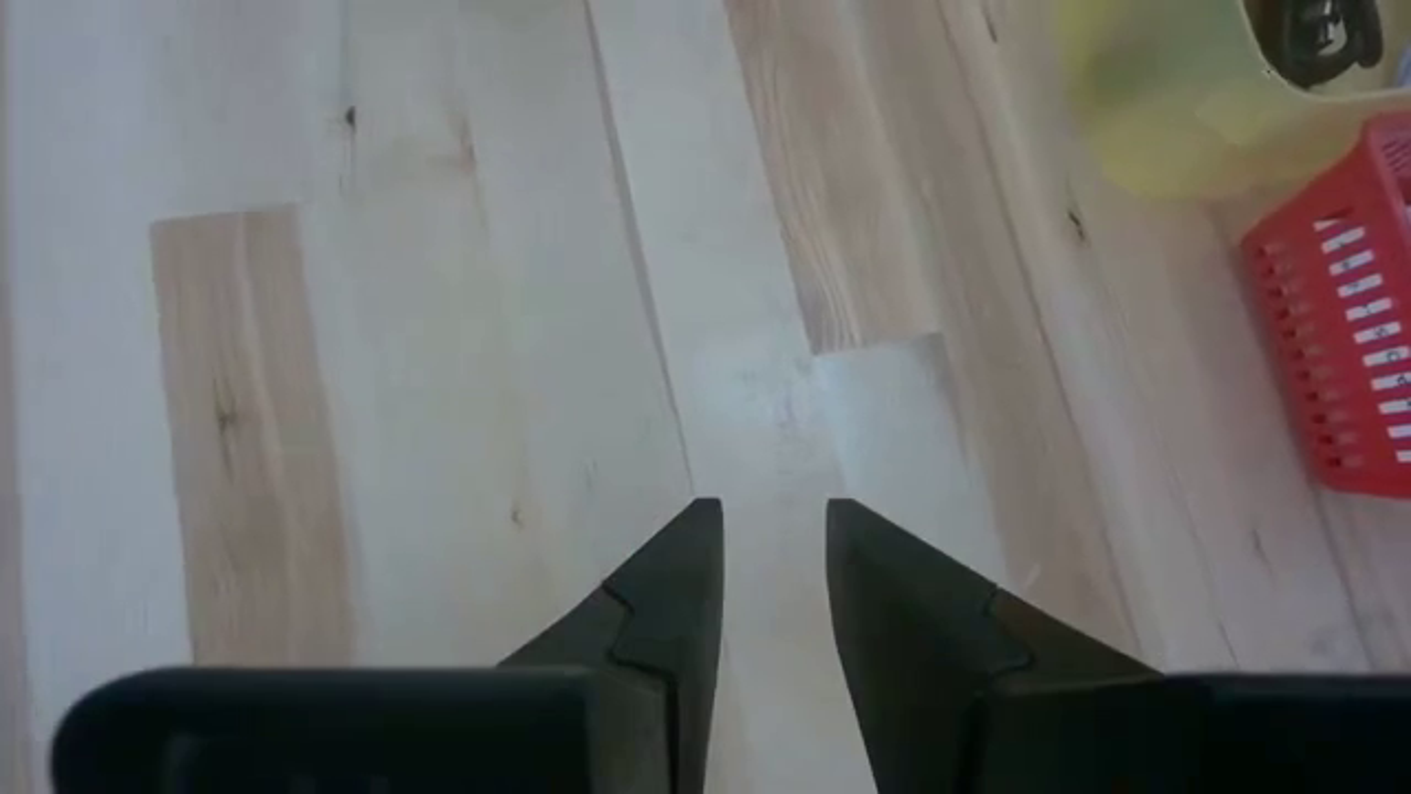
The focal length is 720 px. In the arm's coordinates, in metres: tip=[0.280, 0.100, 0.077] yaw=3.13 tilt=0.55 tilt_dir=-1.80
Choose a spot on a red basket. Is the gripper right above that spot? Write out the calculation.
Red basket: pixel (1330, 245)
Going straight down, the gripper lands at: (700, 526)
Offset right in the picture ≈ 0.178 m
Offset up in the picture ≈ 0.079 m
Picture right, in the arm's axes = (cos(yaw), sin(yaw)) = (cos(3.13), sin(3.13)) = (-1.000, 0.012)
Picture up, in the arm's axes = (-sin(yaw), cos(yaw)) = (-0.012, -1.000)
Move = offset right × picture right + offset up × picture up = 0.178 × (-1.000, 0.012) + 0.079 × (-0.012, -1.000) = (-0.179, -0.077) m
Goal = tip + move = (0.280, 0.100) + (-0.179, -0.077) = (0.101, 0.023) m
Distance to move = √((-0.179)² + (-0.077)²) = 0.195 m
Lined up (within 0.02 m)? 0.195 ≥ 0.02, so no
